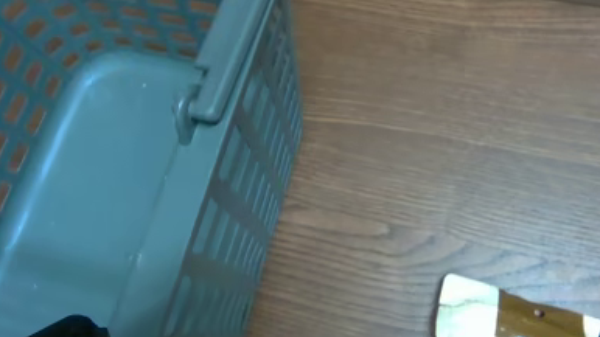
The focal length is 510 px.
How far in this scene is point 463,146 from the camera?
441mm

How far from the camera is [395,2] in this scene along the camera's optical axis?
1.651 ft

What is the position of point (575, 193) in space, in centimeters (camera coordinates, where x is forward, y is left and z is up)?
(41.1, -23.5, -2.1)

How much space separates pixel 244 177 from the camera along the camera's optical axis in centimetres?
27.6

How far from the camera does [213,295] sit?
269 mm

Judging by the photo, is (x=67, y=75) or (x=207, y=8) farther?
(x=67, y=75)

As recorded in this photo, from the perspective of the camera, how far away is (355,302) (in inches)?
16.34

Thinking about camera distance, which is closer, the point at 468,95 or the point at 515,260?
the point at 515,260

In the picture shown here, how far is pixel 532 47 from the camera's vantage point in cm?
46.2

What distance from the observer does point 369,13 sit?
504 millimetres

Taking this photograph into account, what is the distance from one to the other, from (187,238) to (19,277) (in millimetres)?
353

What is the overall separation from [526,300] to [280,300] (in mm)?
200

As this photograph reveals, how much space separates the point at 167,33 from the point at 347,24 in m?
0.173

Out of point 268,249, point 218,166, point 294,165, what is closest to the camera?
point 218,166

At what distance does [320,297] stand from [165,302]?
28.3cm

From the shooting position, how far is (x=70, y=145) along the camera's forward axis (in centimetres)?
48.4

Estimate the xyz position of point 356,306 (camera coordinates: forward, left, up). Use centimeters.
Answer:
(41.3, -4.7, -11.4)

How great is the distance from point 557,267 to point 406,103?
0.193 metres

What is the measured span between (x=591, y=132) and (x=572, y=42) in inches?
3.65

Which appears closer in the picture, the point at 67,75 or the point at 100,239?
the point at 100,239

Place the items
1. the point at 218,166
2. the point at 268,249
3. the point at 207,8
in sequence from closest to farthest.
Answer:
the point at 218,166 → the point at 207,8 → the point at 268,249

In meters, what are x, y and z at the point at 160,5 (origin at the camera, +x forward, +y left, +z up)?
(0.408, 0.109, 0.129)

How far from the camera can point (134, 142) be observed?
480 millimetres
